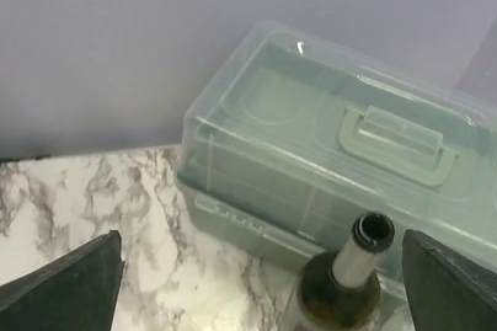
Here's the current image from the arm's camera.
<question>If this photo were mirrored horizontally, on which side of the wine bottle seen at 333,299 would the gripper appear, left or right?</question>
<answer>Right</answer>
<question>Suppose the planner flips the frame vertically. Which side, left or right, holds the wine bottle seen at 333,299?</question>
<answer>Right</answer>
